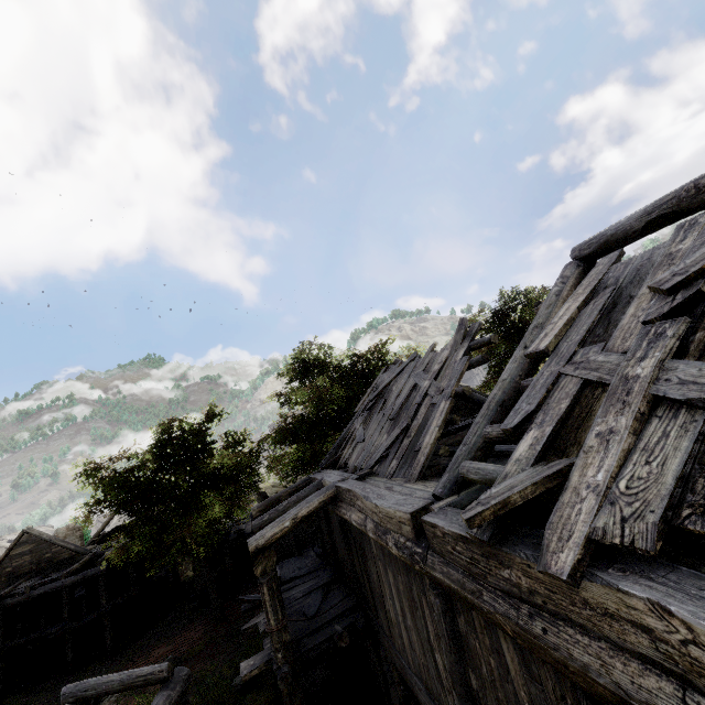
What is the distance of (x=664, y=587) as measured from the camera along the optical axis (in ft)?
6.42

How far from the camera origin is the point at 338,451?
13648 millimetres

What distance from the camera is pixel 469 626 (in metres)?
3.90

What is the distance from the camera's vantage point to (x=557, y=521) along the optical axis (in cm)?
268

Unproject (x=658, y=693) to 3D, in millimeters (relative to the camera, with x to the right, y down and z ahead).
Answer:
(1656, 1847, 1910)

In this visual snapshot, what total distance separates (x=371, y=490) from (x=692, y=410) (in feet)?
18.3

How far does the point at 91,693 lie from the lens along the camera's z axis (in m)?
8.74

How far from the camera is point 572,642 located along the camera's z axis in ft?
7.91

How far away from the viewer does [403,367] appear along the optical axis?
1259 cm

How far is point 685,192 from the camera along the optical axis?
192 inches

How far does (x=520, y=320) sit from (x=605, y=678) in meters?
27.6

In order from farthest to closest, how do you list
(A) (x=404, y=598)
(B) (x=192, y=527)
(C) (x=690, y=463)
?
(B) (x=192, y=527) > (A) (x=404, y=598) > (C) (x=690, y=463)

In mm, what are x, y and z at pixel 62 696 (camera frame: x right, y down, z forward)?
(-7160, 8492, 8695)

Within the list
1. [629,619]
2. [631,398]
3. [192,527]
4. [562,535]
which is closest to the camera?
[629,619]

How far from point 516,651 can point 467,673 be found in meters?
1.44

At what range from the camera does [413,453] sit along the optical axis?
785cm

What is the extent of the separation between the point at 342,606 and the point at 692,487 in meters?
9.30

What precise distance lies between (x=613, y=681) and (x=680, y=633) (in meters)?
0.66

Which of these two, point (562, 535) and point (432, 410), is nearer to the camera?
point (562, 535)

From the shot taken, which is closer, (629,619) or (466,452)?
(629,619)

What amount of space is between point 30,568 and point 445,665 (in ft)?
108

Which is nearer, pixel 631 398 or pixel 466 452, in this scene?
pixel 631 398

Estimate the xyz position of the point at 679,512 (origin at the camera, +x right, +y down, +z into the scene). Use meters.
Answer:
(1.94, 0.95, 2.10)
